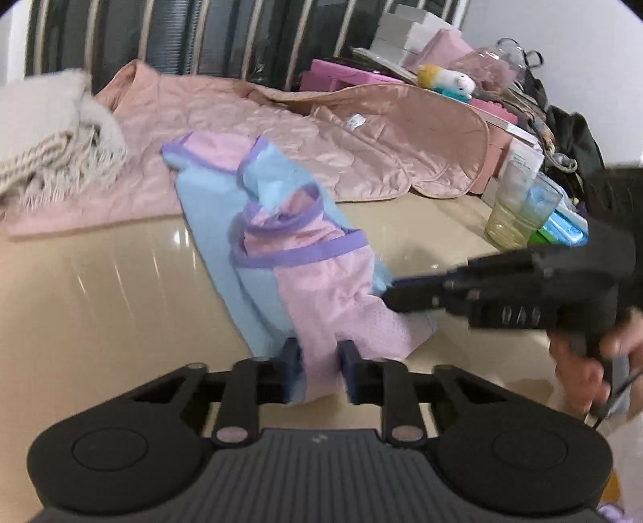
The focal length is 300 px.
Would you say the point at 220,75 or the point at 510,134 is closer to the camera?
the point at 510,134

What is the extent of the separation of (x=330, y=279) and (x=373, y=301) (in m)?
0.030

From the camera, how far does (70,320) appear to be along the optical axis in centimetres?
14.9

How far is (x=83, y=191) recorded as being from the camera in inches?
9.02

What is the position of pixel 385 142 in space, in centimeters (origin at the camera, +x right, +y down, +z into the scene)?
(12.5, -25.6, 54.1)

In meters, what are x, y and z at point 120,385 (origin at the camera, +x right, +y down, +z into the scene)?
(-0.112, 0.062, 0.133)

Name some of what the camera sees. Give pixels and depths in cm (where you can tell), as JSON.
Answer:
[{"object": "pink quilted jacket", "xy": [241, 129]}, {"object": "grey fringed knit", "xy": [52, 137]}, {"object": "beige table", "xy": [101, 290], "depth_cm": 17.4}, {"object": "drinking glass", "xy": [519, 209]}, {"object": "plush toy", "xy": [446, 83], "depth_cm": 46.8}]

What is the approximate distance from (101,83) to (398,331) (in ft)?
2.602

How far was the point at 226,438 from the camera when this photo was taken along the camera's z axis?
0.056 m

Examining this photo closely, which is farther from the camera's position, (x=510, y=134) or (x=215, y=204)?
(x=510, y=134)

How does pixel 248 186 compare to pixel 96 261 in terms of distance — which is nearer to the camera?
pixel 96 261

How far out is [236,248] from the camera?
215 millimetres

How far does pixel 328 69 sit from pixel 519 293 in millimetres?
744

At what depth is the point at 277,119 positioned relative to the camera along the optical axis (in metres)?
0.525

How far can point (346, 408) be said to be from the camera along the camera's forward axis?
15.8cm

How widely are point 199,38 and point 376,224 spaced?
630 millimetres

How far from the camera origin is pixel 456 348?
0.210 metres

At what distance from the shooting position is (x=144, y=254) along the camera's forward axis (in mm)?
210
